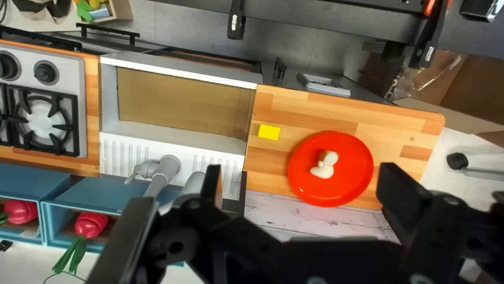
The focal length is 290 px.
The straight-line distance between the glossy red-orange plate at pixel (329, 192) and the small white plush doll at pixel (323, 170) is 2.6 inches.
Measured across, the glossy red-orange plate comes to 7.3 inches.
